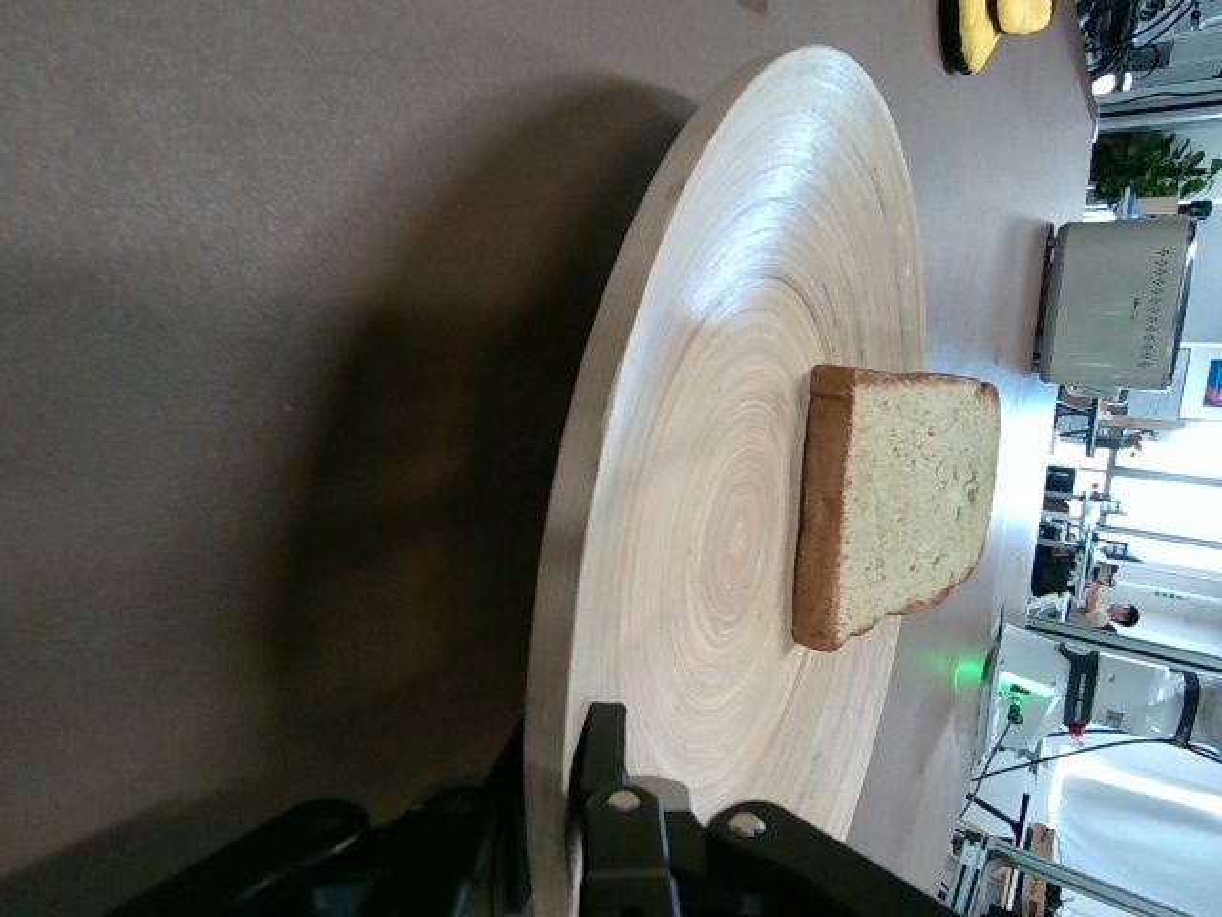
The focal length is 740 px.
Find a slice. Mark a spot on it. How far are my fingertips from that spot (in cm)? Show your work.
Where the fingertips would meet: pixel (570, 746), depth: about 16.4 cm
Slice: pixel (896, 503), depth: about 31.3 cm
Forward = object depth - fingertip depth = 31.3 - 16.4 = 14.9 cm
Right of the fingertips: about 12.9 cm
Down from the fingertips: about -4.7 cm
Straight-line distance = sqrt(forward^2 + right^2 + down^2) = sqrt(14.9^2 + 12.9^2 + (-4.7)^2) = 20.3 cm
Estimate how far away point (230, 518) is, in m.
0.121
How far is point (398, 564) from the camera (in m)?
0.152
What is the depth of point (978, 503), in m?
0.361
